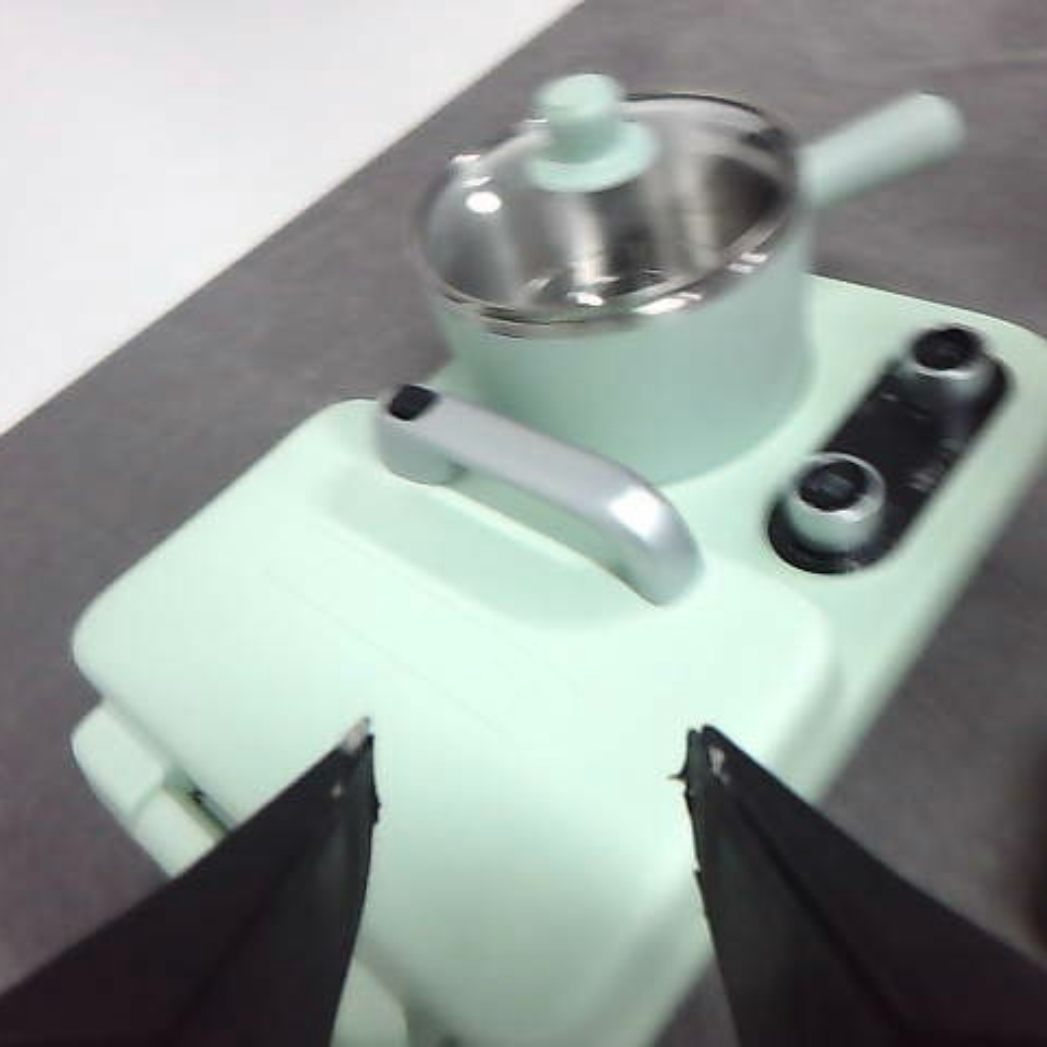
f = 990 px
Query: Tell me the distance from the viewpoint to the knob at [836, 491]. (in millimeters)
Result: 353 mm
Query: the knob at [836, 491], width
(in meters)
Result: 0.033 m
